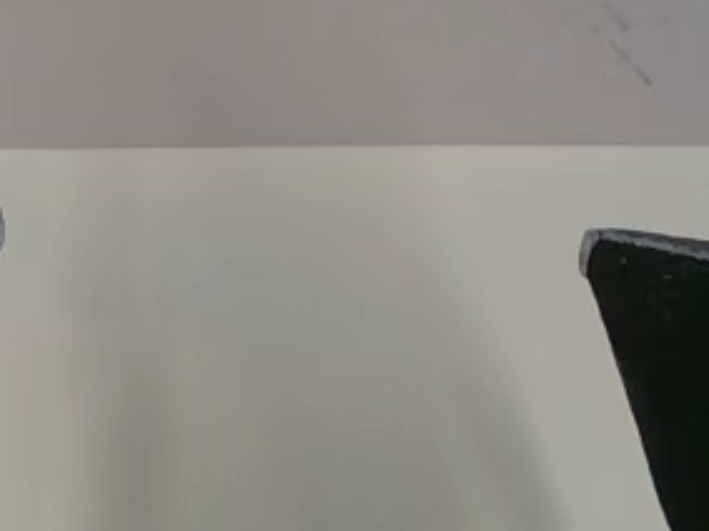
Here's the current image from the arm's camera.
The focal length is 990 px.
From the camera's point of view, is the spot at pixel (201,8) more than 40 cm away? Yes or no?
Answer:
No
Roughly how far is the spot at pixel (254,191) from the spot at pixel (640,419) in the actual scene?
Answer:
17.3 cm
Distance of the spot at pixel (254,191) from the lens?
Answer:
26.0 cm
